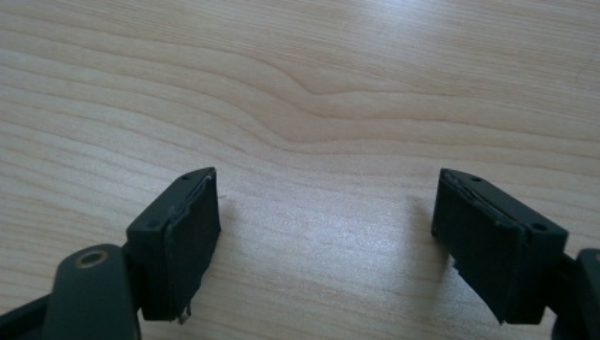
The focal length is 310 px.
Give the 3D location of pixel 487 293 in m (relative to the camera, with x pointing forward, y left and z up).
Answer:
(0.070, -0.043, -0.028)

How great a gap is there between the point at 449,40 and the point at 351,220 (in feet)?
0.328

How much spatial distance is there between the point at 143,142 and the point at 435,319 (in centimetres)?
11.9

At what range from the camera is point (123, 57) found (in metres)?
0.138

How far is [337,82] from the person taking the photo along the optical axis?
13.1cm

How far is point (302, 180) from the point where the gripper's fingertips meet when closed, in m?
0.008

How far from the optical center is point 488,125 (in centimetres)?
12.3

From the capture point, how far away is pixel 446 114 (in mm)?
125

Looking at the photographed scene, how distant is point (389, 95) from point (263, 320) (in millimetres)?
98

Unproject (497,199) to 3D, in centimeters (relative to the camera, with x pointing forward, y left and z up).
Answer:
(7.1, -4.6, -0.7)

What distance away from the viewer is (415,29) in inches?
5.73

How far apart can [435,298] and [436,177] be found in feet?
0.138

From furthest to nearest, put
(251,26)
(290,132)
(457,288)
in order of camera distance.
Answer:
(251,26) → (290,132) → (457,288)

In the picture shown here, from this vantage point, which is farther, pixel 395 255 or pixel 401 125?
pixel 401 125

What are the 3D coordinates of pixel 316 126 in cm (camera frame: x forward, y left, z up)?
(12.2, -0.7, 1.7)

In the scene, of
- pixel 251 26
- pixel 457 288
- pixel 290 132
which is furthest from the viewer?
pixel 251 26

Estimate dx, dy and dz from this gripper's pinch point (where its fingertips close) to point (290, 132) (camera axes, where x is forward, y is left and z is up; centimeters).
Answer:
(0.9, 1.2, 2.1)

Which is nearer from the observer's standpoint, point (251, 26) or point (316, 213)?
point (316, 213)

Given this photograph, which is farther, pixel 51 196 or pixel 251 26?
pixel 251 26

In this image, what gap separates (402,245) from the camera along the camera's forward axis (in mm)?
103

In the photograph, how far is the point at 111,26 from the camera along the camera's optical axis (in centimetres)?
14.7

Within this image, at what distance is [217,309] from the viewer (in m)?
0.094

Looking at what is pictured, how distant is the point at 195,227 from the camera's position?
7.3 cm

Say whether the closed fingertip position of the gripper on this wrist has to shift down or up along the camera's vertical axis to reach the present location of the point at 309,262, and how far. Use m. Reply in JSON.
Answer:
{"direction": "down", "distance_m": 0.024}

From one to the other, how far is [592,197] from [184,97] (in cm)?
16.0

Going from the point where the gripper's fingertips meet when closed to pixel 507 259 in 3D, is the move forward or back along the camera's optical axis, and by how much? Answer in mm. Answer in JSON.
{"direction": "back", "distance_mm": 49}

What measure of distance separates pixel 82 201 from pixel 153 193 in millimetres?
25
